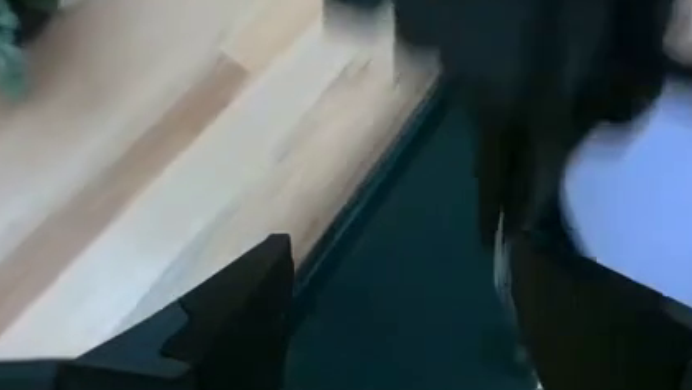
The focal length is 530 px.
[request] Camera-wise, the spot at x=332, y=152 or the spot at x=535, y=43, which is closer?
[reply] the spot at x=535, y=43
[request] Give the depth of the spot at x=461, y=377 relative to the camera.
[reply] around 34.8 cm
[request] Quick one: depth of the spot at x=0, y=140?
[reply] around 32.5 cm
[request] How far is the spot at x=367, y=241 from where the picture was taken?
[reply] around 36.1 cm
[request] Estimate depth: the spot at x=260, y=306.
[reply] around 8.1 cm
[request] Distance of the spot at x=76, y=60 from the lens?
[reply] around 35.2 cm
